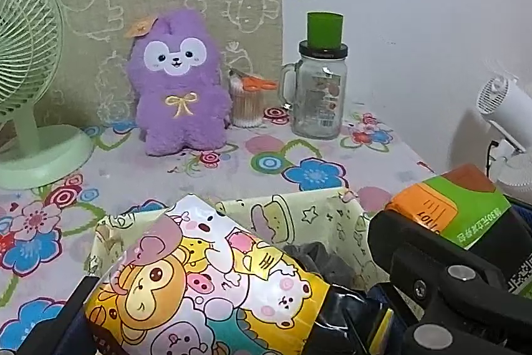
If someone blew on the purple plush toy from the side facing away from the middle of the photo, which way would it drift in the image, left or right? right
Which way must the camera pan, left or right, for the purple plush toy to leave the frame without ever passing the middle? right
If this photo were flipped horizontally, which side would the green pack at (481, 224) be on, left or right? left
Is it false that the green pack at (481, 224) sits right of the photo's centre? no
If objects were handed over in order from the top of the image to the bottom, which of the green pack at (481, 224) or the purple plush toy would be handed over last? the green pack
